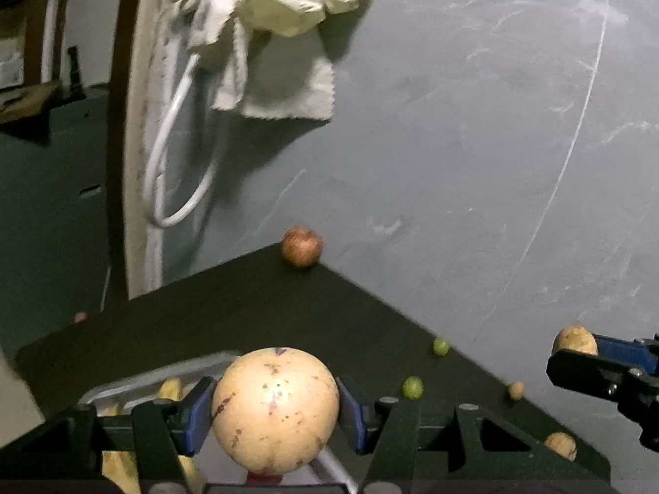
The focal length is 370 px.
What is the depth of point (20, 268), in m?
0.873
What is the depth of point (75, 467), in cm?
6.3
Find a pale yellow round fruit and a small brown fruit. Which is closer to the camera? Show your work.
Pale yellow round fruit: pixel (275, 405), depth ~ 12.4 cm
Small brown fruit: pixel (302, 247), depth ~ 55.3 cm
Depths: 12.4 < 55.3
Answer: pale yellow round fruit
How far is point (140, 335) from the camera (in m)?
0.406
